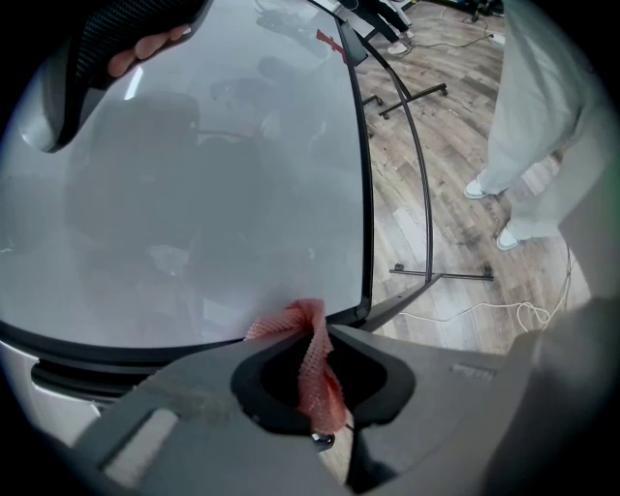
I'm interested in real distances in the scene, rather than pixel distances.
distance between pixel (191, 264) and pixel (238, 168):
8.1cm.
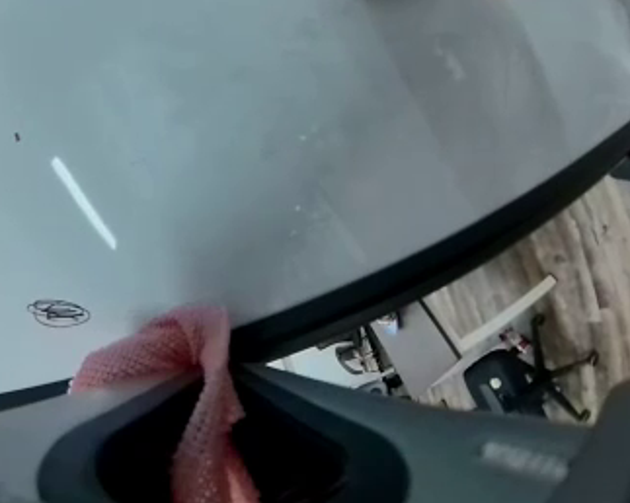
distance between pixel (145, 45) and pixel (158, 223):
7.1cm.
